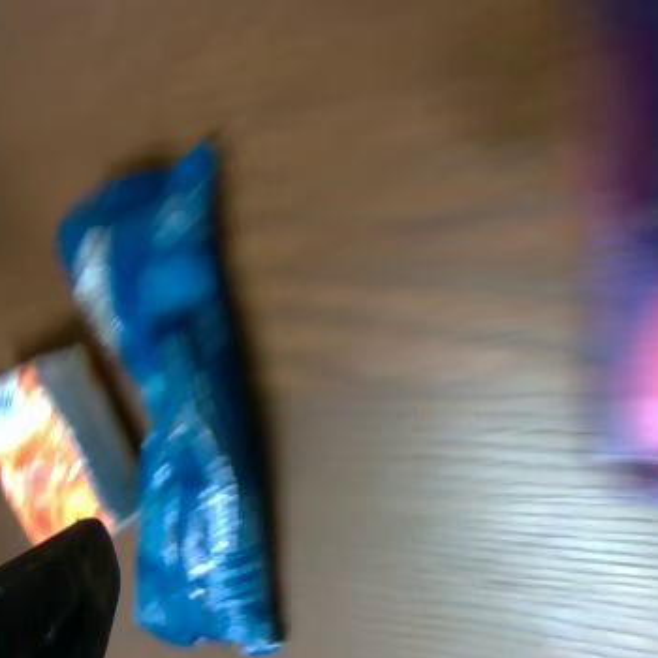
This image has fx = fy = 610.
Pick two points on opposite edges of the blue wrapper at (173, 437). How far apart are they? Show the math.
Physical size: about 16.9 cm
Edges: (132, 173), (205, 639)
Apparent size = sqrt((205 - 132)^2 + (639 - 173)^2) = 472 px
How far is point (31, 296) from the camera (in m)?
0.26
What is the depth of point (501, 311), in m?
0.18
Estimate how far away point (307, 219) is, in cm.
19.9
